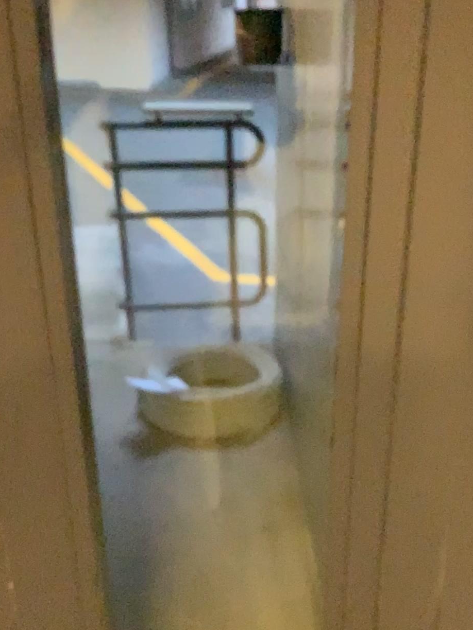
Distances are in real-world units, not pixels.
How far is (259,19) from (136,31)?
1.55 ft

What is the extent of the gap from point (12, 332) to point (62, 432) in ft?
0.37

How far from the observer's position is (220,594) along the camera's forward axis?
2.07m

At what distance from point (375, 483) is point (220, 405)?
1429mm

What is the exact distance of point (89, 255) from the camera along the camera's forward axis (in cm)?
216

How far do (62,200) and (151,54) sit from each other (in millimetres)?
930

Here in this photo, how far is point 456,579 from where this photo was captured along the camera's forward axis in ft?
3.00

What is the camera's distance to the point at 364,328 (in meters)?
0.80

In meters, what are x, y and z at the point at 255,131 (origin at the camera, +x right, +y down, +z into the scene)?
(0.04, -0.39, 1.82)

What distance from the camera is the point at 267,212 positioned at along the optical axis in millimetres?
2279

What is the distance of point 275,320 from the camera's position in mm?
2608

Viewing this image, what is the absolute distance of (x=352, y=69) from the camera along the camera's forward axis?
2.36 feet

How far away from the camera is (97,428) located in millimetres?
2573

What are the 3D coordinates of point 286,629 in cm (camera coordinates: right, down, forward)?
(12, 75, 195)

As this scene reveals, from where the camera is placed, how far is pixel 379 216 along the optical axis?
0.75m

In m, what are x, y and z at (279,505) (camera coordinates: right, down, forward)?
(0.12, 0.56, 2.40)
